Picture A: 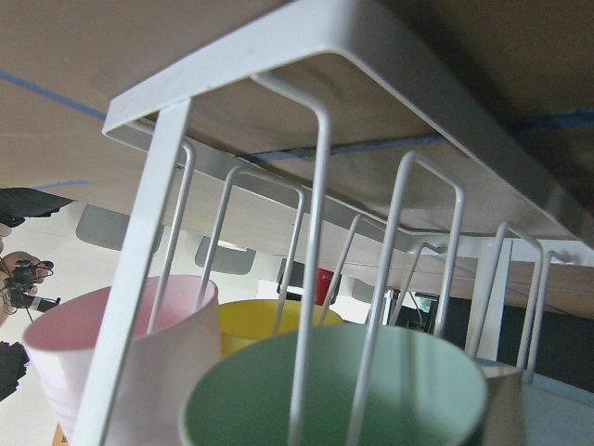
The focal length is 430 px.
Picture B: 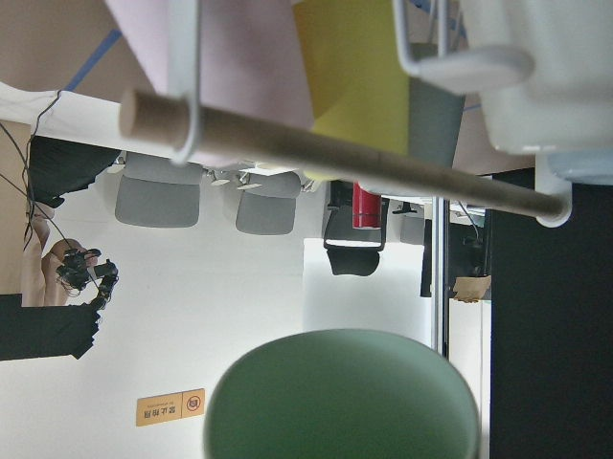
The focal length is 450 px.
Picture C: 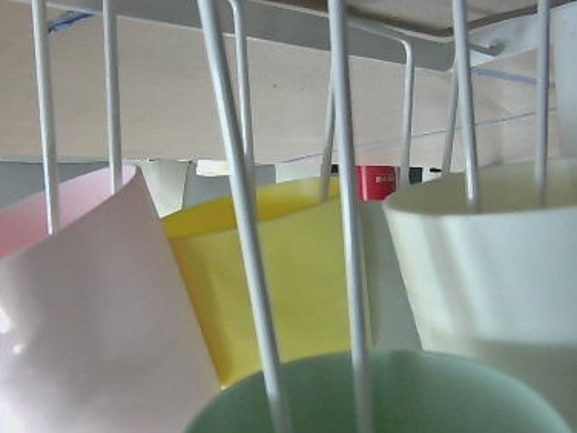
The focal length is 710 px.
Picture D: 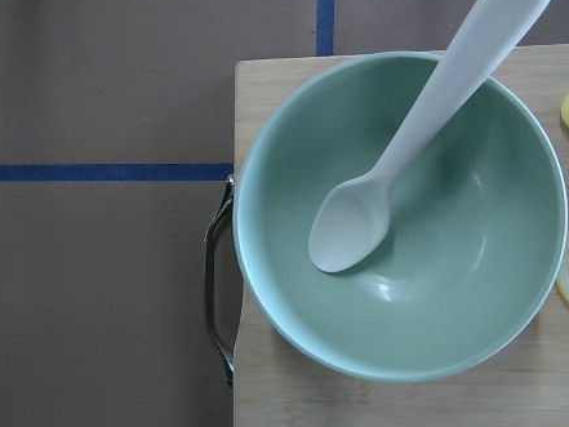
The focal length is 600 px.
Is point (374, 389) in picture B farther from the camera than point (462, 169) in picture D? no
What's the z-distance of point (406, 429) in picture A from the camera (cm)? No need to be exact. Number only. 15
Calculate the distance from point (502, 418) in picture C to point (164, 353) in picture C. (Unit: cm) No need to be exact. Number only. 9
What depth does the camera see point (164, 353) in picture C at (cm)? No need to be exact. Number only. 20
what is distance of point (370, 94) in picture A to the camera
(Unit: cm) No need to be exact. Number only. 13
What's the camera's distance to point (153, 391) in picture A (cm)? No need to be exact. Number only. 15
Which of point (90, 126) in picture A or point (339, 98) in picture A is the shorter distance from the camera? point (339, 98) in picture A
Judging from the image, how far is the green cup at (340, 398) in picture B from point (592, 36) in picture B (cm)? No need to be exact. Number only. 17
